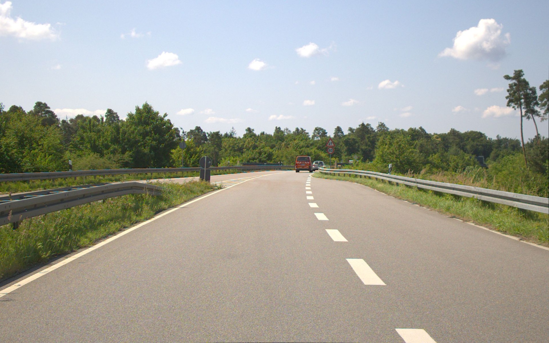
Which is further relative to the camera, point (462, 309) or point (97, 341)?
point (462, 309)

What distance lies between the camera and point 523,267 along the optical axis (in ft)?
45.3

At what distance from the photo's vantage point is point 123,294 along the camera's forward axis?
10.7m

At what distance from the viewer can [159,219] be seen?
2291 centimetres

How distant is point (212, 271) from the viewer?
42.5 ft

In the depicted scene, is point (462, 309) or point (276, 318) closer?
point (276, 318)

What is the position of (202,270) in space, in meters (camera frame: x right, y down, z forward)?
(-0.93, 1.34, 12.96)

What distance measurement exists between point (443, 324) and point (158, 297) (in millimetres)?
3196

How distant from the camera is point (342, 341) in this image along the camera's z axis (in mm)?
8118

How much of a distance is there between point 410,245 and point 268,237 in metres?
2.68

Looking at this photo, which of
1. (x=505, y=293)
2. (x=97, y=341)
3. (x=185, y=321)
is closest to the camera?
(x=97, y=341)

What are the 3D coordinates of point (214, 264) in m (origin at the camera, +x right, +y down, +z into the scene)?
(-0.82, 1.36, 13.93)

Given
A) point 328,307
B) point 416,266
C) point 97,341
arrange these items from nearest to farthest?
point 97,341 → point 328,307 → point 416,266

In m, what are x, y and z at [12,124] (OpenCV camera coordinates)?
(-16.61, -2.78, 62.60)

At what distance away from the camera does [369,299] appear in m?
10.6

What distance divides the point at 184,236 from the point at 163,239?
774 millimetres

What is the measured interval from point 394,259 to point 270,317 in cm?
559

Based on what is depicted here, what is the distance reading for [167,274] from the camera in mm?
12490

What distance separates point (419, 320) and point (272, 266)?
454 cm

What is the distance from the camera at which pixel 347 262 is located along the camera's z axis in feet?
46.2

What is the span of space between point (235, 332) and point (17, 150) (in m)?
49.1

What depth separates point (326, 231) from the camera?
65.0 ft

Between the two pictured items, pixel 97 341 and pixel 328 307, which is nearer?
pixel 97 341
